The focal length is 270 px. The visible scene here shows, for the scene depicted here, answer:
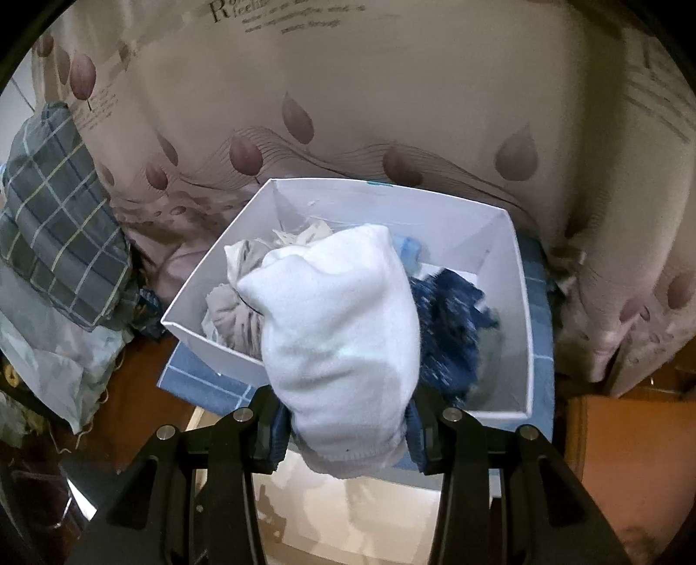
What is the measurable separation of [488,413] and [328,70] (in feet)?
1.179

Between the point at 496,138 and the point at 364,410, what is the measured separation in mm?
298

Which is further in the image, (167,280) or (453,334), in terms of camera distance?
(167,280)

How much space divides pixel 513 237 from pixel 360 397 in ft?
0.757

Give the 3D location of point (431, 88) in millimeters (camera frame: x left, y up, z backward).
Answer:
(-88, 215, -207)

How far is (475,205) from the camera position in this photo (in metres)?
0.263

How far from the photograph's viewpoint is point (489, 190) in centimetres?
29.9

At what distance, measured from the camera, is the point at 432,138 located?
0.865ft

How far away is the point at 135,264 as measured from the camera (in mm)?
693

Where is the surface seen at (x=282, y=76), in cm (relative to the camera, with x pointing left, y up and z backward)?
(8.1, 27.7, -25.0)

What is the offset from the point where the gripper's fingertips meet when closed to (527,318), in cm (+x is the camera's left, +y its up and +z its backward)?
(-13.7, 1.9, -4.2)

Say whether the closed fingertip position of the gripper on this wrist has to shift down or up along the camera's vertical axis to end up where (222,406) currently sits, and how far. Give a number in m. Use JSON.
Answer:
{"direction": "down", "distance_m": 0.083}

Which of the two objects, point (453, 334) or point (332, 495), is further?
point (332, 495)

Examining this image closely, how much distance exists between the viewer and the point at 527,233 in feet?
1.154

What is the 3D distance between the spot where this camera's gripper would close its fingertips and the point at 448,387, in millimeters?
63

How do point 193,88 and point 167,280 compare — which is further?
point 167,280

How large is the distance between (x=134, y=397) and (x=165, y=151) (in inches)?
32.57

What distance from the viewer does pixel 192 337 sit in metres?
0.189

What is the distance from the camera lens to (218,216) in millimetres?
543

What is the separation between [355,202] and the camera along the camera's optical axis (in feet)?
1.026

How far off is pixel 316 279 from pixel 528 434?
82 mm

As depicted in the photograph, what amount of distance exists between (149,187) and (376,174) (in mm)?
541

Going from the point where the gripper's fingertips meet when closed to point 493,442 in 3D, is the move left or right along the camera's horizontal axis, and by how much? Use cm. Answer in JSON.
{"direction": "right", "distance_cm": 4.4}

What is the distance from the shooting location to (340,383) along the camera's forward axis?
0.268ft

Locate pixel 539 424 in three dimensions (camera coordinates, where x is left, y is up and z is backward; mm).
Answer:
(-211, -142, -213)

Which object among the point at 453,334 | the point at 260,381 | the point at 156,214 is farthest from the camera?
the point at 156,214

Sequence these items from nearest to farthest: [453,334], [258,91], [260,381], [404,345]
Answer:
[404,345] < [453,334] < [260,381] < [258,91]
